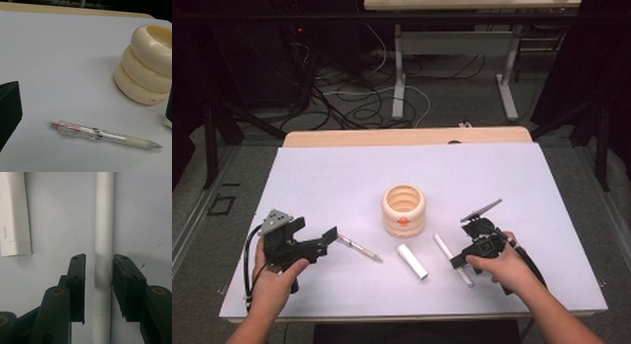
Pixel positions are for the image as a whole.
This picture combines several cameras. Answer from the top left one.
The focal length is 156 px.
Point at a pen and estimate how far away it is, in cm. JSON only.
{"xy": [104, 133], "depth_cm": 19.3}
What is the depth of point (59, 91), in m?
0.232
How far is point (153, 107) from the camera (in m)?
0.261
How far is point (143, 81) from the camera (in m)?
0.225
